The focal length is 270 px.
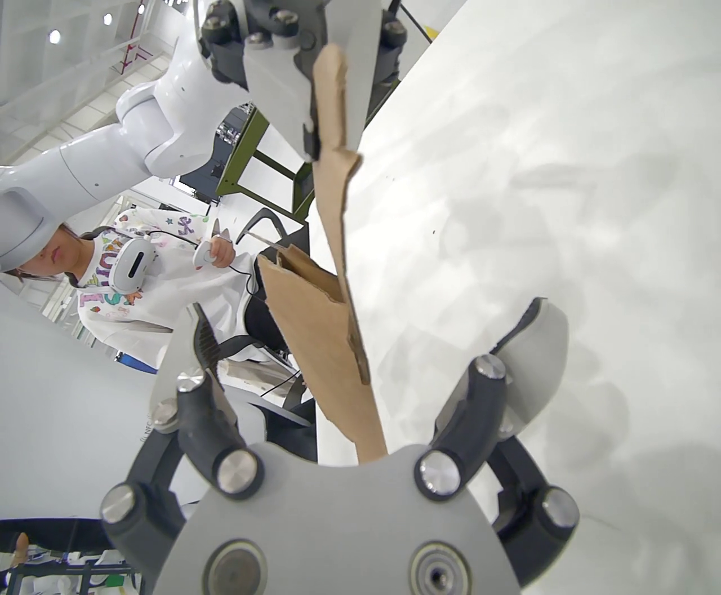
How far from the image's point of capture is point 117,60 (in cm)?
469.4

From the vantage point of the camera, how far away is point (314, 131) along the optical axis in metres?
0.084

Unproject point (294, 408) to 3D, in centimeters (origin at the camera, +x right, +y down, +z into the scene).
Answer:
(-19.5, 40.7, 85.3)

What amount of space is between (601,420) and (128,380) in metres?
0.554

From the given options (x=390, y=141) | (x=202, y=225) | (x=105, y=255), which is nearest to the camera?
(x=390, y=141)

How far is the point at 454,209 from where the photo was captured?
311mm

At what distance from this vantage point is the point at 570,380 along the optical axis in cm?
17.9

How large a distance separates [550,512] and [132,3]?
7.927 metres

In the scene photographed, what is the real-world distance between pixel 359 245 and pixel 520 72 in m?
0.303

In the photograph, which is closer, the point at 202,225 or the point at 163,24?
the point at 202,225

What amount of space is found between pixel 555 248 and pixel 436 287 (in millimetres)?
118

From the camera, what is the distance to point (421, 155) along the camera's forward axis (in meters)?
0.391

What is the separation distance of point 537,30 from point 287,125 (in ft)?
1.282

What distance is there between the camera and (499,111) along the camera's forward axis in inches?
11.83

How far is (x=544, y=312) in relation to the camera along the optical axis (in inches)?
3.40

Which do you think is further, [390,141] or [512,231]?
[390,141]

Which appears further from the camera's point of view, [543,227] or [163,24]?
[163,24]

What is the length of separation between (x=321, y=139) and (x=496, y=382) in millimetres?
90

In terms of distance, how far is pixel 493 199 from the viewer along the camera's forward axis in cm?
27.3

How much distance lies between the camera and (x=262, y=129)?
907 millimetres

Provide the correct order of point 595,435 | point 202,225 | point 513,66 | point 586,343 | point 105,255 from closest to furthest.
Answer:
point 595,435, point 586,343, point 513,66, point 105,255, point 202,225

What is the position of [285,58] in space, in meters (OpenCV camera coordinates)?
(-0.025, -0.079, 0.092)

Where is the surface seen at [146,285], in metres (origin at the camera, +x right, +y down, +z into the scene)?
(-0.602, 0.011, 0.753)
